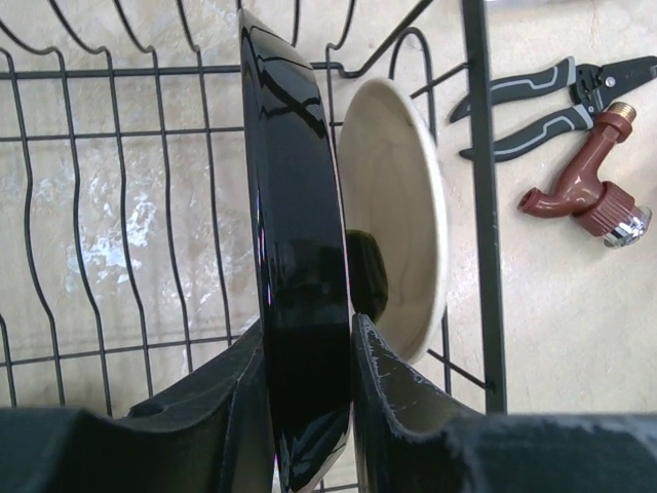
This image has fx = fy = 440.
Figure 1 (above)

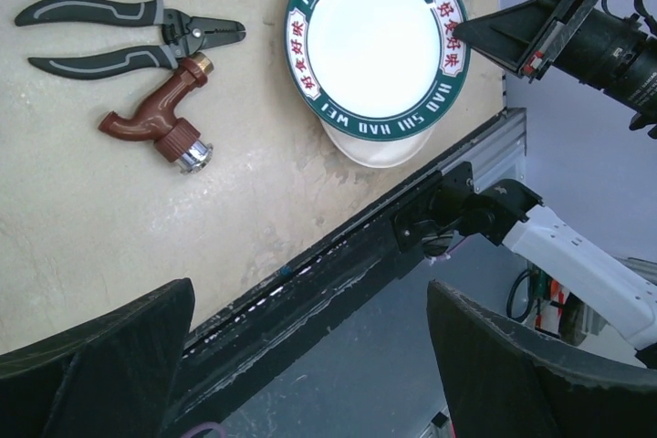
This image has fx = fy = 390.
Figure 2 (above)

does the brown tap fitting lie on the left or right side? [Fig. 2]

left

